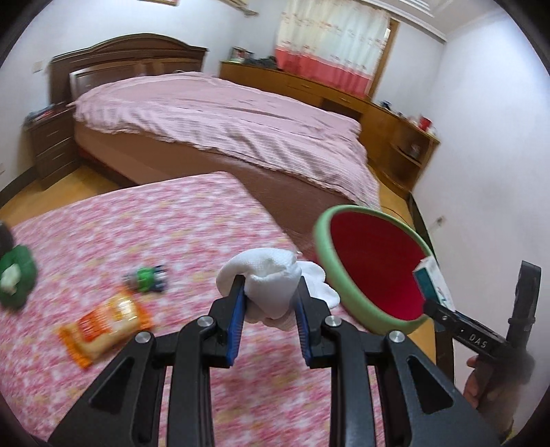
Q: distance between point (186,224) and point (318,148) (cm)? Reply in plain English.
The Euclidean distance from point (186,224) to point (318,148) measures 63.6 cm.
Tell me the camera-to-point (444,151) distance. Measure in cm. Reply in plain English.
In this image, the depth of point (444,151) is roughly 140.2 cm.
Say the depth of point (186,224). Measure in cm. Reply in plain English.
Point (186,224) is at a depth of 26.4 cm.
